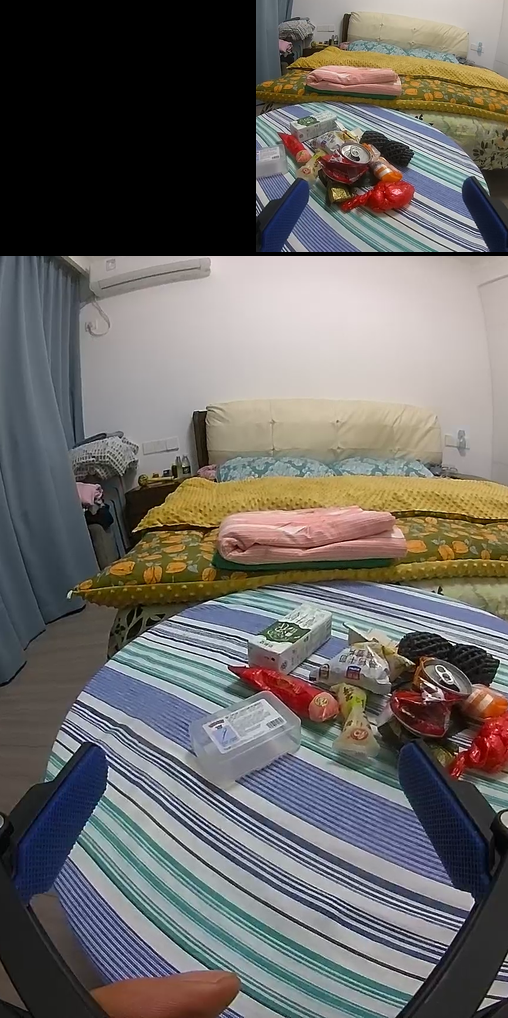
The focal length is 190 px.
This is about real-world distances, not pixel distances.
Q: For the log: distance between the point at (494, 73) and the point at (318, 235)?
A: 77.6 inches
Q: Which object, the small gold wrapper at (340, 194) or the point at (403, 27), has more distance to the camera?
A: The point at (403, 27) is farther.
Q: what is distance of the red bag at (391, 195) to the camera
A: That's 10.9 inches.
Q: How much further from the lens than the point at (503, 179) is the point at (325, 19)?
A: Just about 49.0 inches.
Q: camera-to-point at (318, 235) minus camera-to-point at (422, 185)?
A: Approximately -4.7 inches.
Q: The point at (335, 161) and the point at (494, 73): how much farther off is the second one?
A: The point at (494, 73) sits 51.5 inches further back.
